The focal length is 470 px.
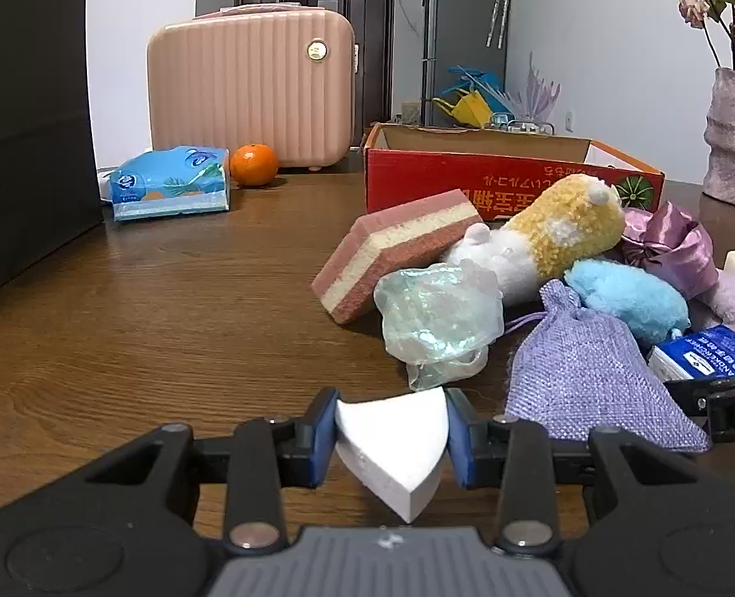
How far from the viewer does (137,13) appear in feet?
7.437

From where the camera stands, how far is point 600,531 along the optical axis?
5.6 centimetres

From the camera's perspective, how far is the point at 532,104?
7.824 feet

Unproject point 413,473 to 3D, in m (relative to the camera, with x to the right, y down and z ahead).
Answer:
(0.012, 0.048, 0.121)

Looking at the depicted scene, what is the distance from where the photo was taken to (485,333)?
0.212 meters

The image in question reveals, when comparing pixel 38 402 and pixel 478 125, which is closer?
pixel 38 402

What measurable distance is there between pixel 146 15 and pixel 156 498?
314.9 centimetres

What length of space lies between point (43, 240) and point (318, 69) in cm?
41.4

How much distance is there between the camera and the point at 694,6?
55.0 centimetres

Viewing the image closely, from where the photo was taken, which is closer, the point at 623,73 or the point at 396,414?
the point at 396,414

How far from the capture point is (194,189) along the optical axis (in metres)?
0.475

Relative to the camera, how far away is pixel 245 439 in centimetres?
9.3

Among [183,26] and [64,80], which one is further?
[183,26]

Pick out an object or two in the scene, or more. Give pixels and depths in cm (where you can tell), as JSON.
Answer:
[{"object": "crumpled clear bag", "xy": [437, 317]}, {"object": "pink layered sponge", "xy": [396, 254], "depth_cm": 24.6}, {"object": "wooden table", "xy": [146, 317], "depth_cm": 30.0}, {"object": "pink case", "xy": [253, 85], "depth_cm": 59.2}, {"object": "blue tissue packet", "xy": [168, 182], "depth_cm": 46.4}, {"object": "white wedge-shaped sponge", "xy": [390, 445], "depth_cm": 12.9}]

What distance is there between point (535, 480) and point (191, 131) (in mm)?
675

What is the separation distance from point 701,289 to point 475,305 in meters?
0.171

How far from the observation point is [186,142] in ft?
2.058

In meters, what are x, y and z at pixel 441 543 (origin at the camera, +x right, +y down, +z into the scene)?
(0.010, 0.034, 0.059)
